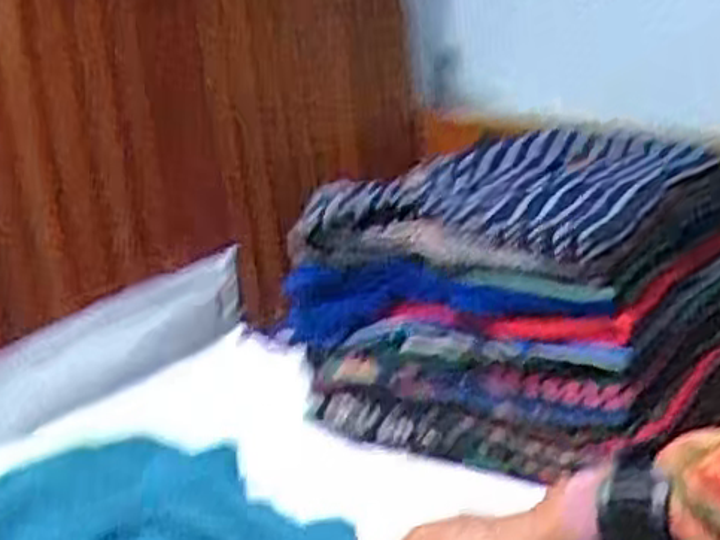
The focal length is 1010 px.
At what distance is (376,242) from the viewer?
82.1 cm

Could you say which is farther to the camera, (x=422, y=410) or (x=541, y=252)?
(x=422, y=410)

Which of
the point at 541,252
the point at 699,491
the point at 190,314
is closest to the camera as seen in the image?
the point at 699,491

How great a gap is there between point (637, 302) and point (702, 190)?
20.5cm

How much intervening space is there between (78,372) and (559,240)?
451 mm

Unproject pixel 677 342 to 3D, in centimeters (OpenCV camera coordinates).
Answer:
(25.6, 5.8, 82.0)

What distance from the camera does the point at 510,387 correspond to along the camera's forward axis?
796 mm

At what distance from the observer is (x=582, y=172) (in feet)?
3.017

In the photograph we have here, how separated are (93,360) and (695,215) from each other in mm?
554

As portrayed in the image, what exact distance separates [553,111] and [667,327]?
0.627 m

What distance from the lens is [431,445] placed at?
32.95 inches

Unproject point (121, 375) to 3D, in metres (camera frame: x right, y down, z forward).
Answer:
(-0.233, 0.103, 0.976)

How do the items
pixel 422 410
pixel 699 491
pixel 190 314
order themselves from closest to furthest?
pixel 699 491, pixel 422 410, pixel 190 314

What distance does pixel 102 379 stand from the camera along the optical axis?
37.30 inches

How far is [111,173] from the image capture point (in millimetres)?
901

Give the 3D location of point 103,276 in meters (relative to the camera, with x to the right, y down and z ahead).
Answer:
(-0.299, 0.008, 1.163)

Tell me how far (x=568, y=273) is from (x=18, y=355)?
17.95 inches

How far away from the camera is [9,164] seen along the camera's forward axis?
2.591ft

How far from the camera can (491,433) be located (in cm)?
79.8

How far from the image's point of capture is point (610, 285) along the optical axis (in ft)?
2.467

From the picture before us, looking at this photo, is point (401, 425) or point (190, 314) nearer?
point (401, 425)

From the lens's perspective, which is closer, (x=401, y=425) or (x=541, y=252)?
(x=541, y=252)

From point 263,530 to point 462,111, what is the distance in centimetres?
67.1
